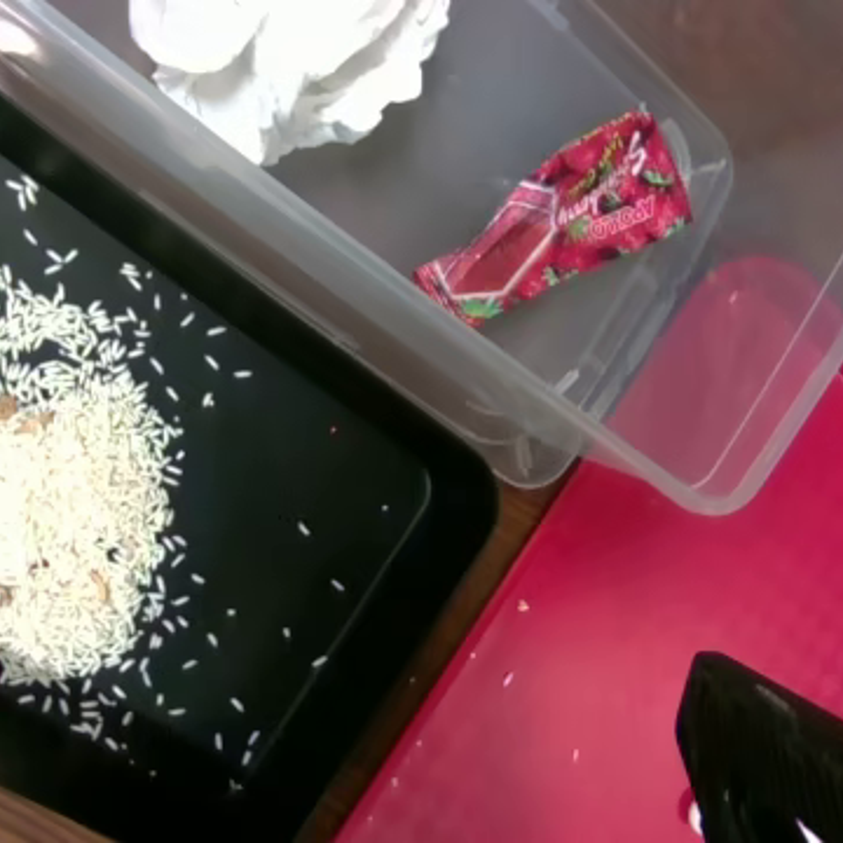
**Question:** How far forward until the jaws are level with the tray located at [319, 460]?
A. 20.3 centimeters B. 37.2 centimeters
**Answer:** A

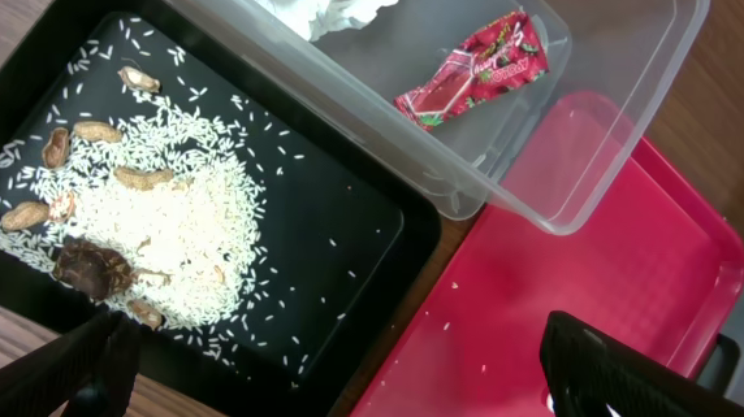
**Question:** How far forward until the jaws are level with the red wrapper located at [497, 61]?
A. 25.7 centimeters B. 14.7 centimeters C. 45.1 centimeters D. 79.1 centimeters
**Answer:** A

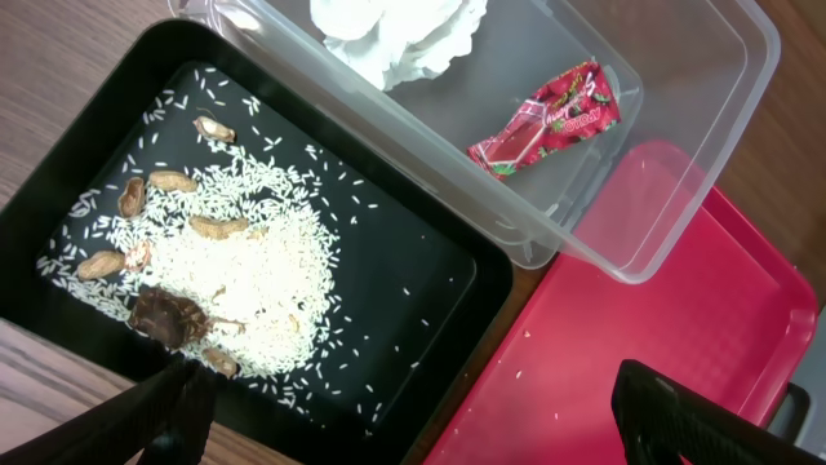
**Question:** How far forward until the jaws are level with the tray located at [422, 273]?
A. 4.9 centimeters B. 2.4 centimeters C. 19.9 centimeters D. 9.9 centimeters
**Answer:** C

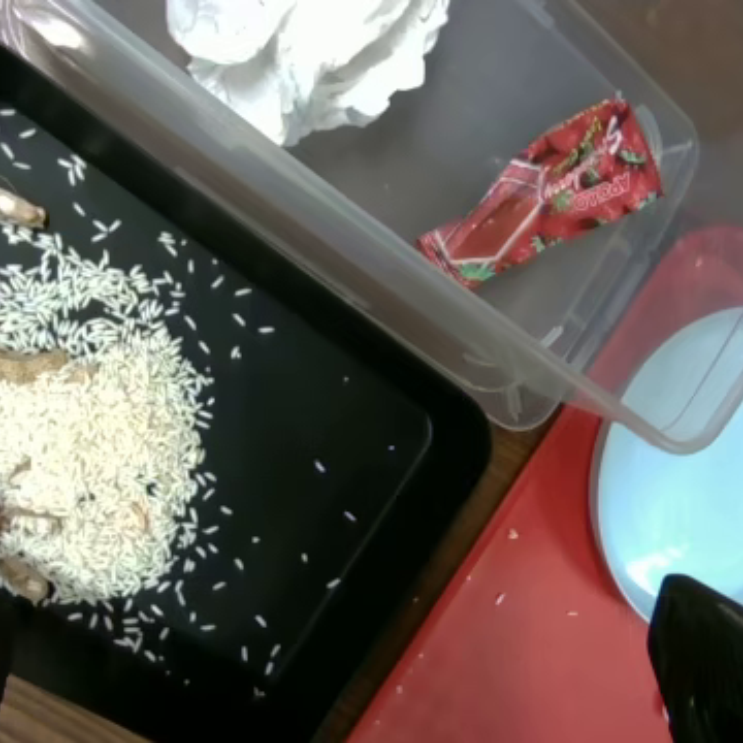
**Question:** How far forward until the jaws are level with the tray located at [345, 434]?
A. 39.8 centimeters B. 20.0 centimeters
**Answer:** B

